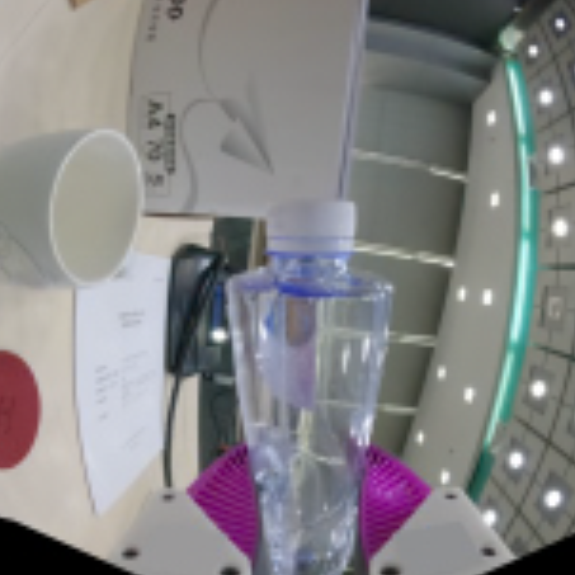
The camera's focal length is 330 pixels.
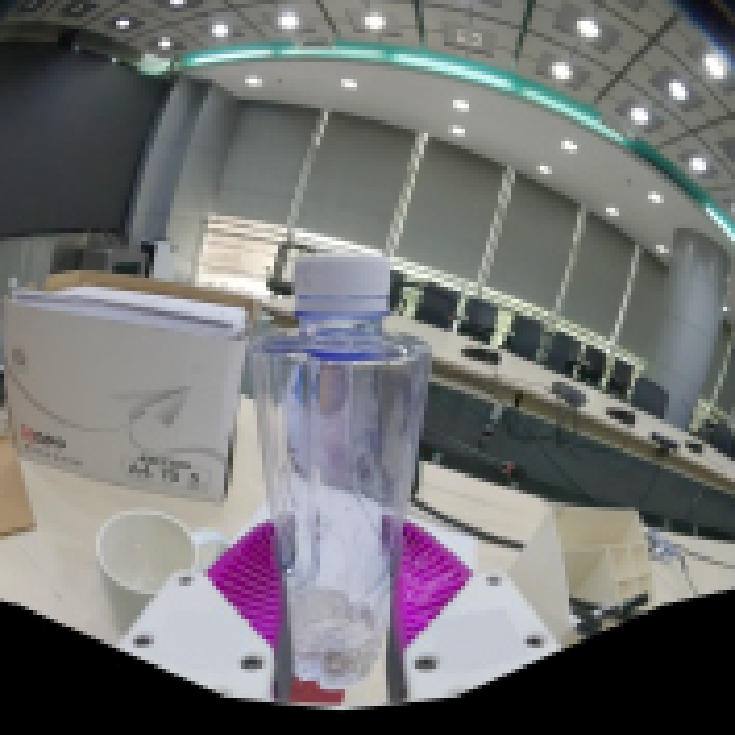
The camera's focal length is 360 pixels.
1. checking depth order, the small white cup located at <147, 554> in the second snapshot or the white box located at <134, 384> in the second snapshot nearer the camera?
The small white cup, by the look of it.
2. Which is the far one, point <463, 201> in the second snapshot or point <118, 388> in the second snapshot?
Point <463, 201> in the second snapshot, it's more distant.
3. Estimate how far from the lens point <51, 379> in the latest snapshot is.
Around 0.28 meters.
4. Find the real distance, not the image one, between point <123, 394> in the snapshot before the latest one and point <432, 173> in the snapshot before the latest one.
Estimated: 5.23 meters.
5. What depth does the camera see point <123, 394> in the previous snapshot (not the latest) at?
About 0.35 meters.
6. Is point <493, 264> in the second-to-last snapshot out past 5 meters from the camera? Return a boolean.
False
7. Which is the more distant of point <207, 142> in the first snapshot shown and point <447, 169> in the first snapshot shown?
Point <447, 169> in the first snapshot shown is further away.
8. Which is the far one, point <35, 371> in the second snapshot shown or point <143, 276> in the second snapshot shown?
Probably point <143, 276> in the second snapshot shown.
